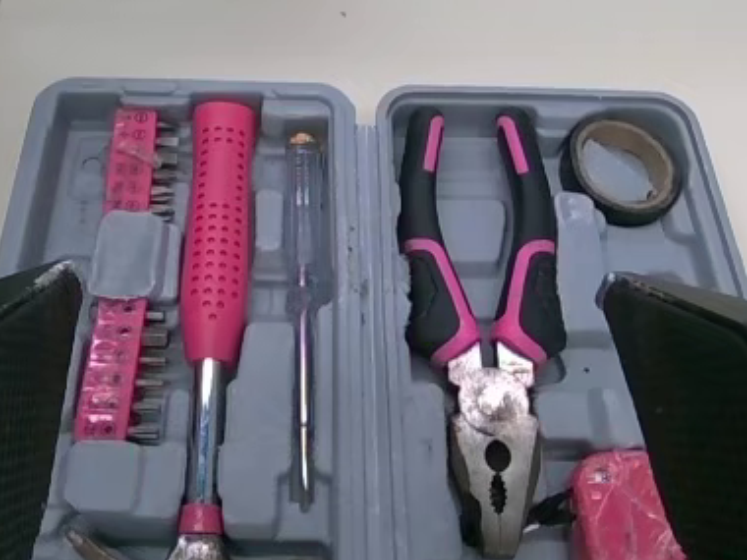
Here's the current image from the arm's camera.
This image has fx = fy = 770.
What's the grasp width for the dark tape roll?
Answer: 42 millimetres
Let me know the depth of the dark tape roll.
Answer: 282 millimetres
